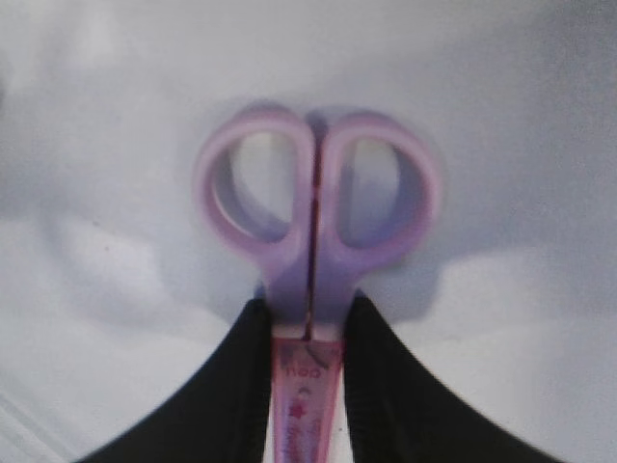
If I'm looking through this camera, how far away is point (516,59)?
1. 87 millimeters
2. 43 millimeters
-> 1.
If I'm looking through this camera, how far away is the purple handles at pixel (318,193)?
1. 144 millimeters
2. 98 millimeters
-> 2.
Between point (174,412) and point (388,189), which is nearer the lens?
1. point (388,189)
2. point (174,412)
-> 2.
Of the two, point (77,429) and point (266,165), which one is farther back?
1. point (77,429)
2. point (266,165)
-> 1.
How far back from the lens is point (409,184)?
1. 139 millimeters
2. 97 millimeters
-> 2.
Say how far point (118,123) is from the purple handles at pixel (318,193).
1. 26 millimeters
2. 77 millimeters
3. 15 millimeters
4. 44 millimeters
-> 4.
What distance is point (118,123) from the camera at?
1. 150 millimeters
2. 100 millimeters
-> 2.
